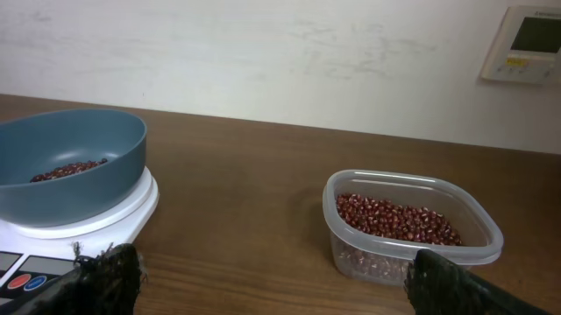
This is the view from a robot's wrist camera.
Q1. Measure how far the scale at (36, 248) is from the gripper's fingertips. Report lengths in cm. Round it.
A1. approximately 29 centimetres

Q2. What distance along the pointing axis separates the jaws from the bowl at (49, 140)? Report lengths in cm. Round it.
A2. approximately 25 centimetres

Q3. Estimate how far the bowl at (49, 140) sits to the left or right of the gripper tips. Report lengths in cm. Round it.
A3. left by 28 centimetres

